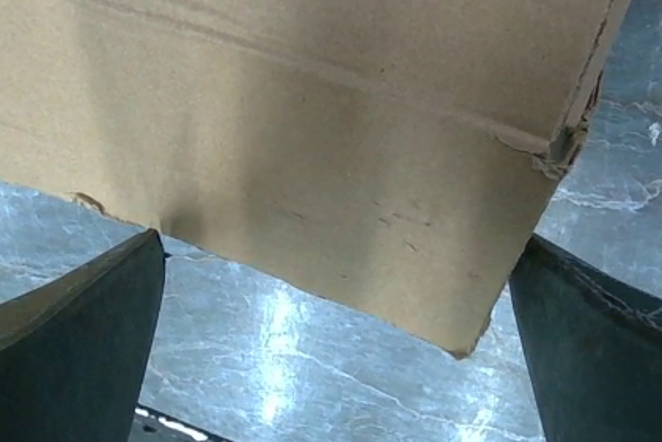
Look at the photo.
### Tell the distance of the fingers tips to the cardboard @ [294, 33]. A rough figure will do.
about 2 in

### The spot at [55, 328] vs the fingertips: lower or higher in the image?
lower

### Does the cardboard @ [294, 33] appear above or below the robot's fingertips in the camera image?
above

